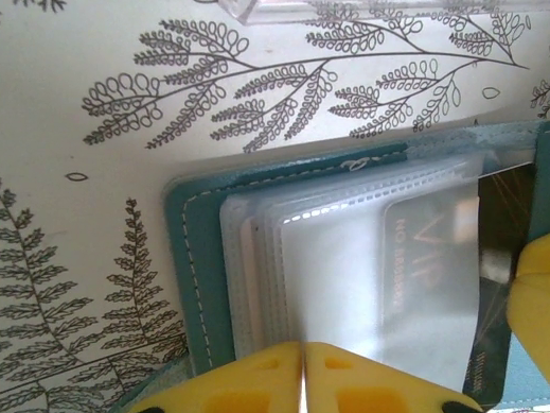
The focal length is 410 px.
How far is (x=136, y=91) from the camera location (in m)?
0.074

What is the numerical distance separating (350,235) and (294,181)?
0.055 ft

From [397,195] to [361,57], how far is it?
1.24 inches

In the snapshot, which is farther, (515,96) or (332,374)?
(515,96)

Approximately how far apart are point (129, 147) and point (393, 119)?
0.060 m

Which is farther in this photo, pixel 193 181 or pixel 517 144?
pixel 517 144

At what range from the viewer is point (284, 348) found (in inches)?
3.30

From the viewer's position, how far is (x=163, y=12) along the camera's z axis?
2.83 inches

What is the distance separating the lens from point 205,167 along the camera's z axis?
0.084 metres

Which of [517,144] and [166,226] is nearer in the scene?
[166,226]

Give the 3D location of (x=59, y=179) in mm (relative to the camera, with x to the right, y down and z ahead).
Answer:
(-38, -5, 74)

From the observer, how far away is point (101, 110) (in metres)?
0.073

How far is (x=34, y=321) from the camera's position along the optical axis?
0.262 feet

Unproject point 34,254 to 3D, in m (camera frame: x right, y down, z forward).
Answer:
(-0.043, 0.009, 0.076)

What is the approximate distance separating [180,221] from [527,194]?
0.093 metres

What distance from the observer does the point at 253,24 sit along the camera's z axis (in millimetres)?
78

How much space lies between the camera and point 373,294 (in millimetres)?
96

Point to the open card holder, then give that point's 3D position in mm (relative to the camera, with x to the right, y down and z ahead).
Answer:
[194,261], at (-17, 11, 87)
